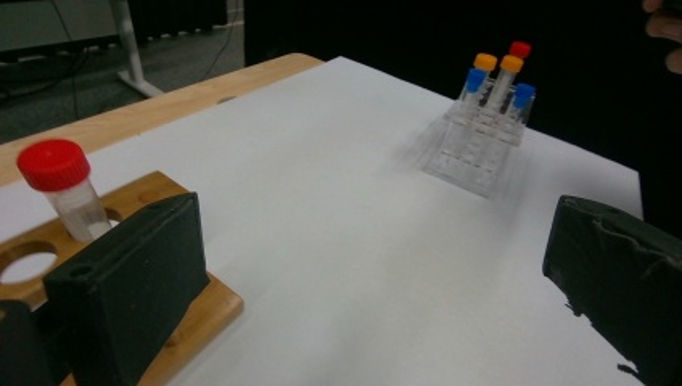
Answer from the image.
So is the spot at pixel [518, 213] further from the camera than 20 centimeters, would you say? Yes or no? Yes.
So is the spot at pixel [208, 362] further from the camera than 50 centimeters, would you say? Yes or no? No.
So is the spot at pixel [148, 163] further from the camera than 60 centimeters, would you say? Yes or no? No.
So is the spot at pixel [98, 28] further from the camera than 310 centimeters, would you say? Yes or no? No.
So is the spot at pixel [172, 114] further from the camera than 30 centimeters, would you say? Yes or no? Yes.
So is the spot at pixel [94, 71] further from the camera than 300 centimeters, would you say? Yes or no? No.
